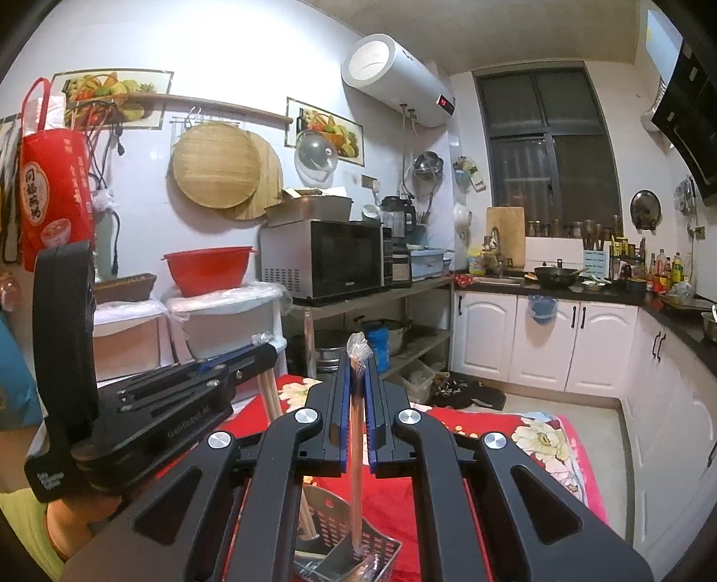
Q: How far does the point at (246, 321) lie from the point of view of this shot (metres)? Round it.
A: About 0.75 m
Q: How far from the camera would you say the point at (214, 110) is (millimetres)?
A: About 854 mm
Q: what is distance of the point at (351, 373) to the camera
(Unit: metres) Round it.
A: About 0.11 m
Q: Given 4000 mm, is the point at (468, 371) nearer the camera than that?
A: Yes
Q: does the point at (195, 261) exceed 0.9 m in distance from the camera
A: No
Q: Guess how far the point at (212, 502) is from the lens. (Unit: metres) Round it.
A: About 0.04 m
